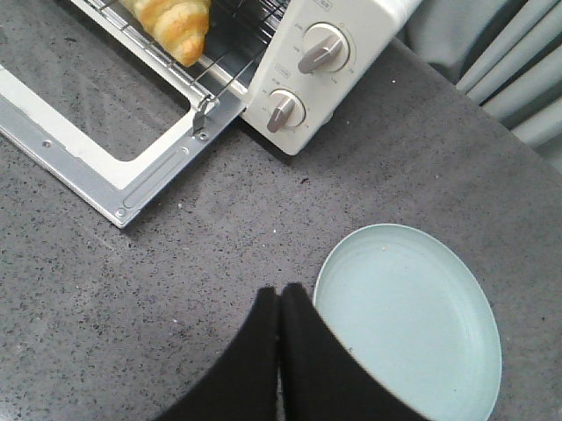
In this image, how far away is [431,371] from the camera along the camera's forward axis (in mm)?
403

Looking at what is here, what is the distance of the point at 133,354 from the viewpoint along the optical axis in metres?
0.318

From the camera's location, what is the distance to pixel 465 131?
58.2cm

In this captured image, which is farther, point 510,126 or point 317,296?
point 510,126

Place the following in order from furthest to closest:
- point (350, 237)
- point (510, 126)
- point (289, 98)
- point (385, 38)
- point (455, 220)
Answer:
point (510, 126) → point (455, 220) → point (350, 237) → point (289, 98) → point (385, 38)

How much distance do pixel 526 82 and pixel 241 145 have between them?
16.03 inches

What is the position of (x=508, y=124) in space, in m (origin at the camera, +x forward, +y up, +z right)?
(0.636, 0.112, 0.329)

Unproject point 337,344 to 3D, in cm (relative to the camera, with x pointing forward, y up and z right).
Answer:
(8.4, -2.8, 1.0)

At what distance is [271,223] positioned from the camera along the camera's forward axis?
1.342 feet

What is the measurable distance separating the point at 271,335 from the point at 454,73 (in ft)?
2.066

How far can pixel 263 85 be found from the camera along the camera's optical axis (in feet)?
1.193

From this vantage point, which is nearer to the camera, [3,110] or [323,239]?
[3,110]

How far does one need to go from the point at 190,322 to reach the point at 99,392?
77 millimetres

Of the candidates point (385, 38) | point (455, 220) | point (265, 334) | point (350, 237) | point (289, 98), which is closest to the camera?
point (265, 334)

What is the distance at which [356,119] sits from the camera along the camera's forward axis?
0.512m

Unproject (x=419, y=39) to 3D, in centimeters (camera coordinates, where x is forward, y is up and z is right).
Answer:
(62.9, 23.4, 19.6)

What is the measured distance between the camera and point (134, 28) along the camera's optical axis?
0.391 metres

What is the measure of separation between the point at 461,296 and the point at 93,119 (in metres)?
0.392

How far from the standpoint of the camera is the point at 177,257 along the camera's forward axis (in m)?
0.361

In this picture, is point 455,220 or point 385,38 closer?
point 385,38

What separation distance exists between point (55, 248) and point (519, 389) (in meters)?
0.452

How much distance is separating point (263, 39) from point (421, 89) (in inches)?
9.74

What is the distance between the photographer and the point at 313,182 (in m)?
0.447
